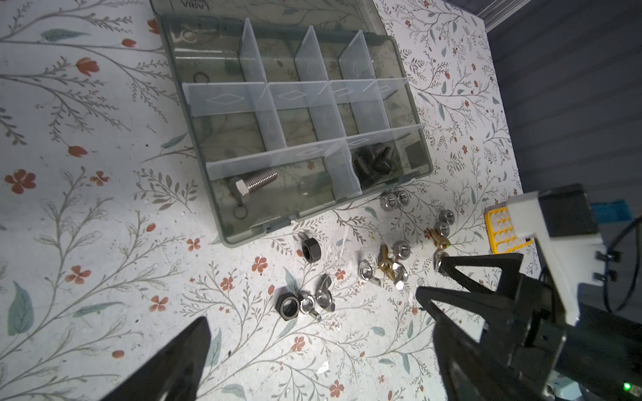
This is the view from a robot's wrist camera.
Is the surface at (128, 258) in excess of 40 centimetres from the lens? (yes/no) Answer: no
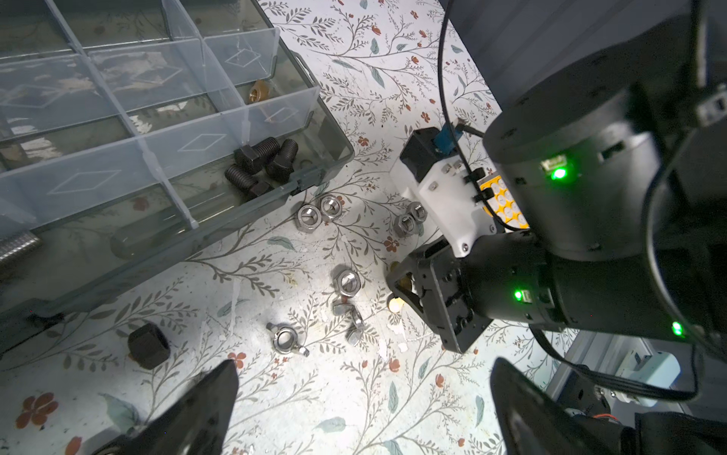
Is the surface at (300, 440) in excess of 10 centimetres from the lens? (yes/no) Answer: yes
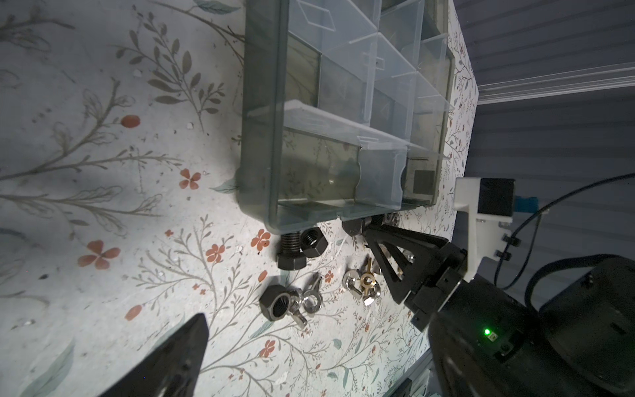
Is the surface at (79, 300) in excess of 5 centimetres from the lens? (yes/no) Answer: yes
